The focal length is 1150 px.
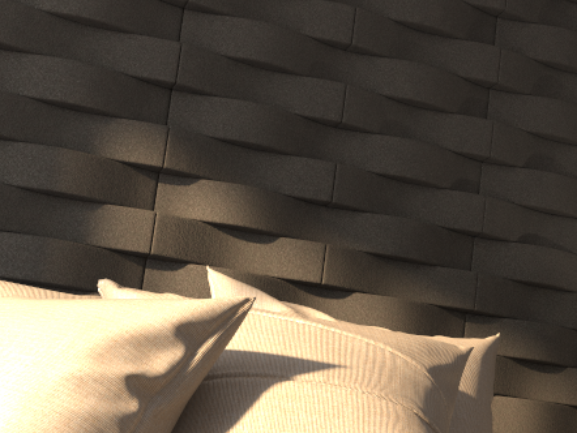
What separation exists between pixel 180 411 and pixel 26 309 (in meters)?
0.25

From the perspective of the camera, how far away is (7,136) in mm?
2601

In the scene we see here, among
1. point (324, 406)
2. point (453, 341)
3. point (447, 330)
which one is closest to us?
point (324, 406)

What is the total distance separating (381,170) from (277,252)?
13.3 inches

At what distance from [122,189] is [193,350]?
1.14 m

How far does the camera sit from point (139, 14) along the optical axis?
2736 millimetres

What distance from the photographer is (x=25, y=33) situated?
2649mm

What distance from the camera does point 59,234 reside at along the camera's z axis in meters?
2.62

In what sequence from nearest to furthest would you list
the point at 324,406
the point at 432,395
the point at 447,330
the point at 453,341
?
the point at 324,406
the point at 432,395
the point at 453,341
the point at 447,330

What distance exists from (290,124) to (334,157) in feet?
0.46

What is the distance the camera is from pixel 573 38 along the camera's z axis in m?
3.04

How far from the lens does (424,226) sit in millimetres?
2826

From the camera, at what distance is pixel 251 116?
2.75 meters

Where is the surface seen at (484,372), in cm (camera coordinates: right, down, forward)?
(38, 30, 220)

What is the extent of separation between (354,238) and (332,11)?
21.9 inches

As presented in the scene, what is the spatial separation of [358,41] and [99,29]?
60cm

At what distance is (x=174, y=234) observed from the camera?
266 cm

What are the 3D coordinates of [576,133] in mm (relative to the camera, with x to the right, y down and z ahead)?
(760, -223, 2995)

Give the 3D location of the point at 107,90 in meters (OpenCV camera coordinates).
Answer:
(-0.39, -0.28, 2.67)

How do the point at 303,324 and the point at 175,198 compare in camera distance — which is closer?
the point at 303,324

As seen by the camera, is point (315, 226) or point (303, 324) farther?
point (315, 226)

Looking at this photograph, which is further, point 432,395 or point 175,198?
point 175,198

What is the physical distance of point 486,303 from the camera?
2.84 meters
